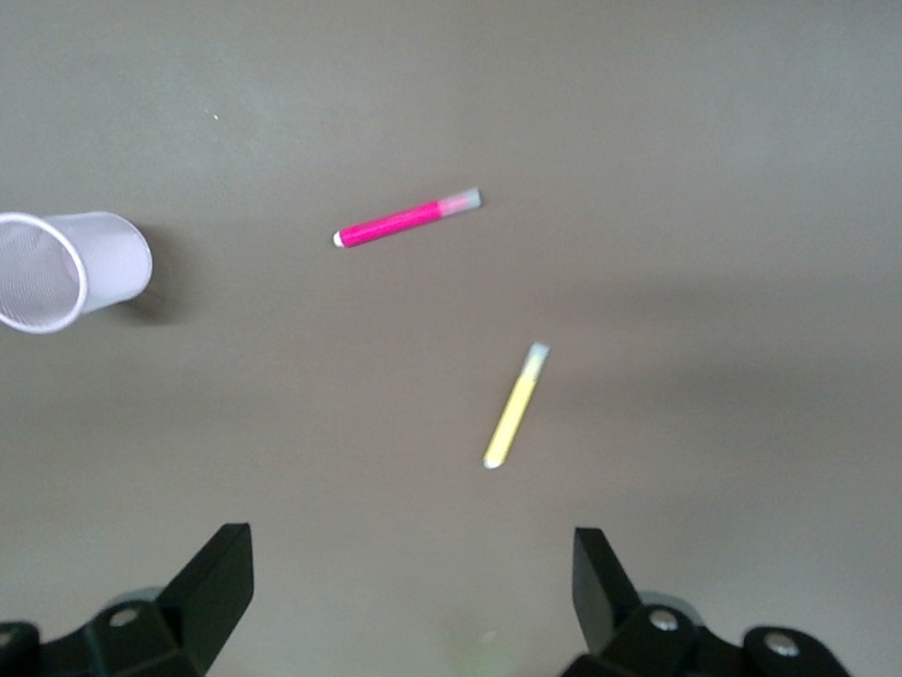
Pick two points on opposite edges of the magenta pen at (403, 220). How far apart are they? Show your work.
True size ≈ 13.7 cm
Edge pixels: (333, 242), (480, 197)
Size in pixels = √((480 − 333)² + (242 − 197)²) = 154 px
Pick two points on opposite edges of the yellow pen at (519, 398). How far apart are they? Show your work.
True size ≈ 13.7 cm
Edge pixels: (489, 469), (542, 345)
Size in pixels = √((542 − 489)² + (469 − 345)²) = 135 px
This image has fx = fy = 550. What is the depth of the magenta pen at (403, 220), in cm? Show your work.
Depth = focal length × true size ÷ size in pixels = 550 × 13.7 ÷ 154 = 48.9 cm
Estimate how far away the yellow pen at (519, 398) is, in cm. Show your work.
Depth = focal length × true size ÷ size in pixels = 550 × 13.7 ÷ 135 = 55.8 cm
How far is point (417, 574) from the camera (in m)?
0.588
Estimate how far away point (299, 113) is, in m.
0.466
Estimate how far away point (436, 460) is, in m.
0.551
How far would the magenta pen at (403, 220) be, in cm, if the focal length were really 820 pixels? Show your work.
Depth = focal length × true size ÷ size in pixels = 820 × 13.7 ÷ 154 = 72.9 cm
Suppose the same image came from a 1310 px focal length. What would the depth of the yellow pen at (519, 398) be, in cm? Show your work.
Depth = focal length × true size ÷ size in pixels = 1310 × 13.7 ÷ 135 = 132.9 cm
